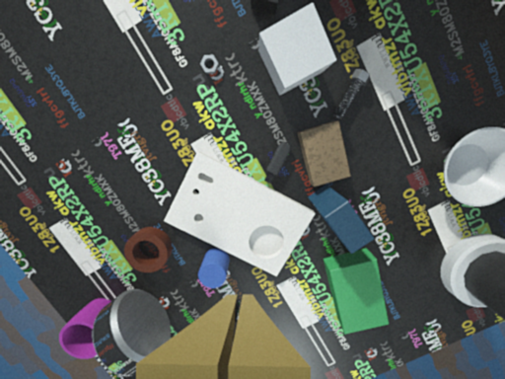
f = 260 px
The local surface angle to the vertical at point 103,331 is 46°.
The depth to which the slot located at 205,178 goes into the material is 0.8 centimeters.
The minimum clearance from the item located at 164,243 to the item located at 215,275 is 4.2 centimeters.
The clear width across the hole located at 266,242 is 4.3 centimeters.
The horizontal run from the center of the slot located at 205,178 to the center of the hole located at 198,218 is 4.8 centimeters.
